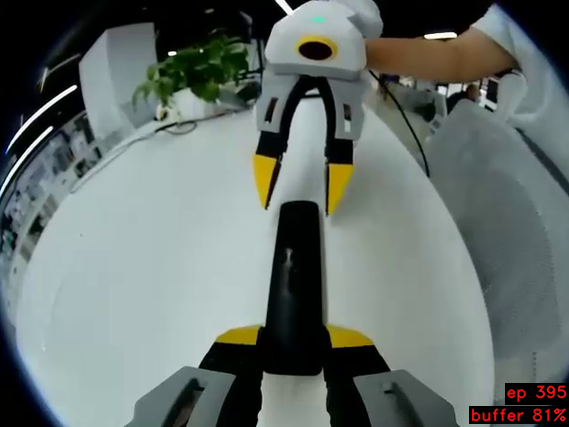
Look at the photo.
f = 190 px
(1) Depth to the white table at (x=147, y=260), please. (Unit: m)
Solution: approx. 0.172 metres
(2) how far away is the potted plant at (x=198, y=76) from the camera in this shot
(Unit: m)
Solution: approx. 0.431 metres
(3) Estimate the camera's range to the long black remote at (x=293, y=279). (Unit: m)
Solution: approx. 0.132 metres
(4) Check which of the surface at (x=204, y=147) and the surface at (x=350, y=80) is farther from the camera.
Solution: the surface at (x=204, y=147)
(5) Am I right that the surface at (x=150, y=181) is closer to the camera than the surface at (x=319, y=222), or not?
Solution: nope
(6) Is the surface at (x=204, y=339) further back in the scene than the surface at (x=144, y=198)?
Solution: nope
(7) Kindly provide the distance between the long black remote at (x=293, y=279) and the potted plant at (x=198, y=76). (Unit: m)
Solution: approx. 0.607 metres
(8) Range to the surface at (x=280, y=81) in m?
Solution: approx. 0.144 metres
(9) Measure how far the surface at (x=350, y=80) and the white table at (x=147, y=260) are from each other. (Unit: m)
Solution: approx. 0.266 metres
